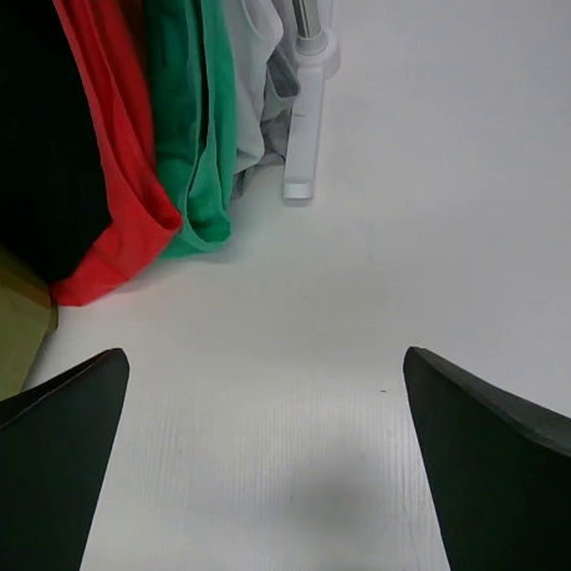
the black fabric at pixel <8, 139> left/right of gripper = left
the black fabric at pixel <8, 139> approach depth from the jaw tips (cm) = 34.1
